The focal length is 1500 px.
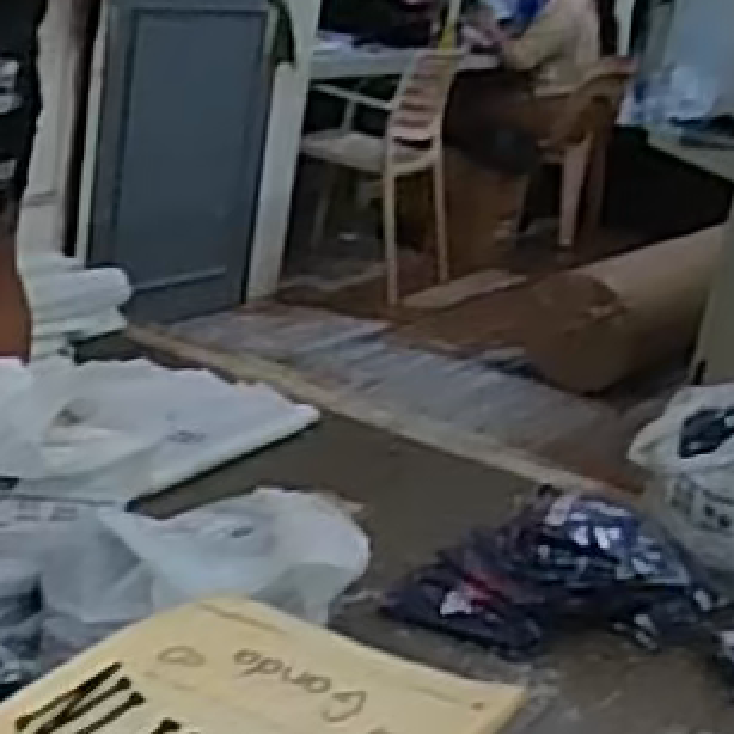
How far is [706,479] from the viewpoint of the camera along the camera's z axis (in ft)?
8.98

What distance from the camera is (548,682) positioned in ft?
8.18

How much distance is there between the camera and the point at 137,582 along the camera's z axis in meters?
2.12

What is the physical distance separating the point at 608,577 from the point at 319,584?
2.070 feet

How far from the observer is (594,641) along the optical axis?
254.4 centimetres

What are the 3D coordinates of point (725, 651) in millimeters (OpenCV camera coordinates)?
(596, 476, 2530)

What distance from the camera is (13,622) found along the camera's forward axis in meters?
2.09

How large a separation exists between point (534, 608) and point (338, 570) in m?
0.54

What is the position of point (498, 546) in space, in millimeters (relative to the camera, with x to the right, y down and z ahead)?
(228, 314, 2626)

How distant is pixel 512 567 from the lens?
8.530ft

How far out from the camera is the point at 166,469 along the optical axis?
295.4cm

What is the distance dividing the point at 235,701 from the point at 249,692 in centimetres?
1.7

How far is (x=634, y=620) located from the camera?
8.533ft

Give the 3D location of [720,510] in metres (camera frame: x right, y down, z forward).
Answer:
(0.640, 0.263, 2.769)

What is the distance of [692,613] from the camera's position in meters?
2.71

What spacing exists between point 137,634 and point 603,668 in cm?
173.5

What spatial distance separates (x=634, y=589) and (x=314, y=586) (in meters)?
0.75
